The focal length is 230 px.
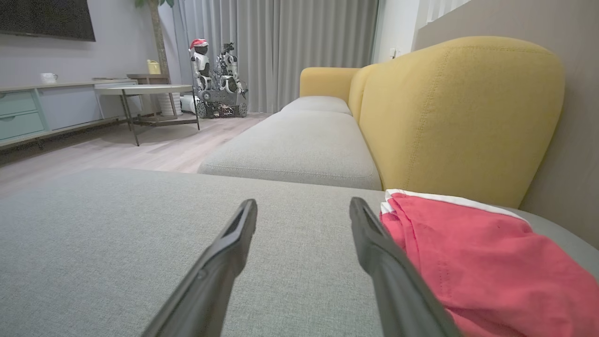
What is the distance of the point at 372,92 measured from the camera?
110.3 centimetres

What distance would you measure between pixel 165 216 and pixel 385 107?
0.729m

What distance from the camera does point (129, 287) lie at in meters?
0.231

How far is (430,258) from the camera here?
17.0 cm

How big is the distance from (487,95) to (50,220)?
791 mm

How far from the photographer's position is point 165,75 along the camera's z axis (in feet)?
9.354

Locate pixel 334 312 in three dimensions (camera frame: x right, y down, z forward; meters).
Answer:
(0.032, 0.116, 0.212)

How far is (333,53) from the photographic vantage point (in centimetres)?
332.9

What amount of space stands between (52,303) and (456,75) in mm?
695

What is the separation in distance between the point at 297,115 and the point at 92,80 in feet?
7.983

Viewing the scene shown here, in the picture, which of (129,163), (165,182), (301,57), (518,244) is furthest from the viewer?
(301,57)

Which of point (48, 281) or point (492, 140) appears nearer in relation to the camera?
point (48, 281)

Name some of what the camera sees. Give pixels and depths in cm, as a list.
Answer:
- garment (472, 262): 17.6 cm
- round table (144, 91): 185.2 cm

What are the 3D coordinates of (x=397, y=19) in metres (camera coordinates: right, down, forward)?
(0.861, -1.473, 1.987)

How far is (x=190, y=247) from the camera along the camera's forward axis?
281 mm

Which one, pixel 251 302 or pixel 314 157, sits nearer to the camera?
pixel 251 302

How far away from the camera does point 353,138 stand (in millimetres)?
916

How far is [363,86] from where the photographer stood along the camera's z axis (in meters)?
1.539
